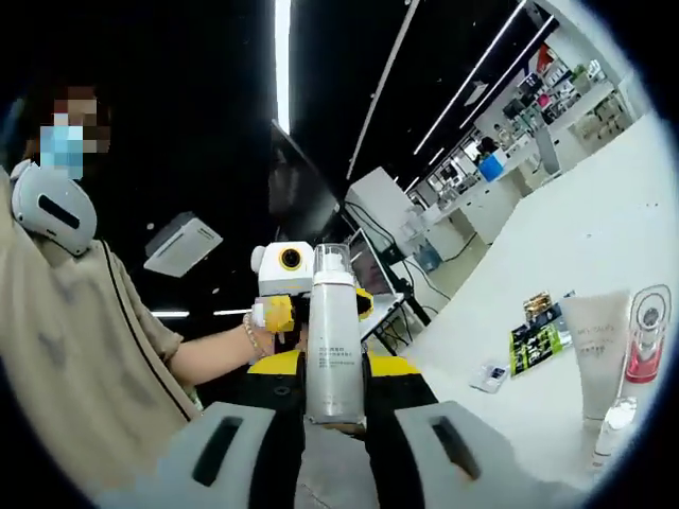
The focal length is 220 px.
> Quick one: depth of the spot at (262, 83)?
Approximately 152.1 cm.
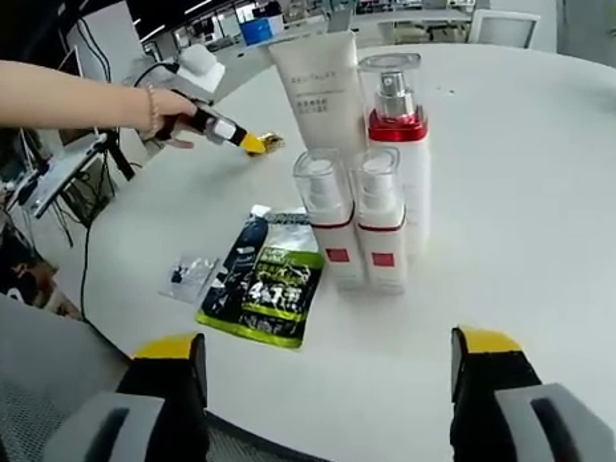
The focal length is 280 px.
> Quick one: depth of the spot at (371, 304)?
Approximately 21.7 cm.
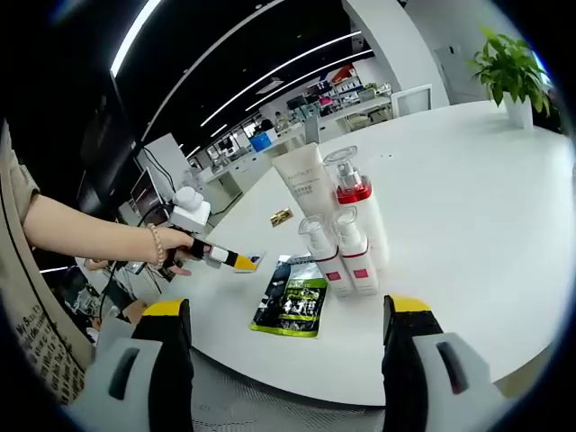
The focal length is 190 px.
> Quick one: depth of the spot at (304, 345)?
Approximately 19.5 cm.
